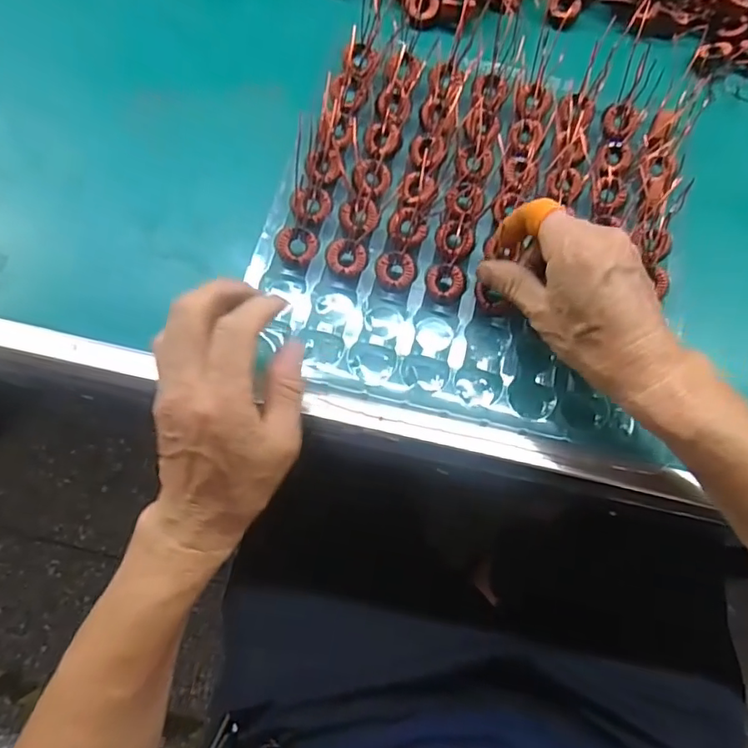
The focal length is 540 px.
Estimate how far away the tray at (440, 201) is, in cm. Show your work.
Edges: (261, 234), (667, 285)
Physical size ≈ 28.3 cm
Size in pixels = √((667 − 261)² + (285 − 234)²) = 409 px
Depth = focal length × physical size ÷ size in pixels = 540 × 28.3 ÷ 409 = 37.4 cm
